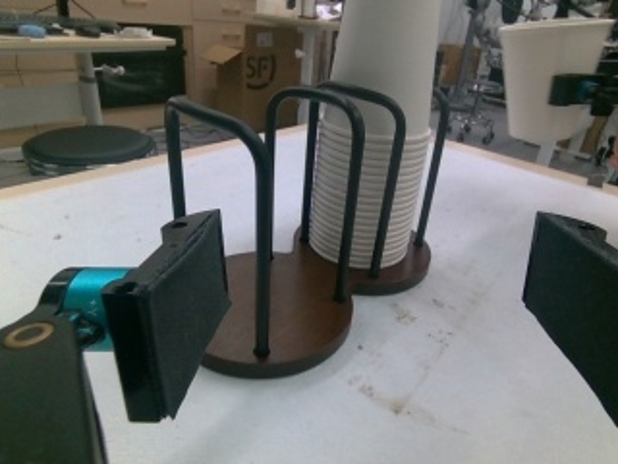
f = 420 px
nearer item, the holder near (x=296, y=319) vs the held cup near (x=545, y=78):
holder
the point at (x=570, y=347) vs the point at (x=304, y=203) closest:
point at (x=570, y=347)
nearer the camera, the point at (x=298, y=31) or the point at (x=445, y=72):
point at (x=298, y=31)
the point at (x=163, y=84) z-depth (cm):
273
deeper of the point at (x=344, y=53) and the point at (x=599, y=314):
point at (x=344, y=53)
